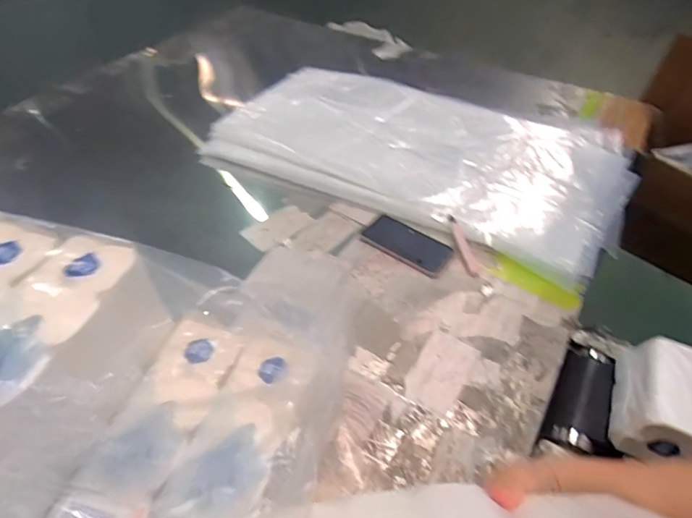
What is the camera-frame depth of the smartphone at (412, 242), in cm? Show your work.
Edges: (370, 224), (446, 264)
Physical span across the line of sight ≈ 15.9 cm
Span in pixels = sqrt((446 - 370)^2 + (264 - 224)^2) = 86 px
Focal length ≈ 480 px
Depth = focal length * physical span / span in pixels = 480 * 15.9 / 86 = 88.7 cm
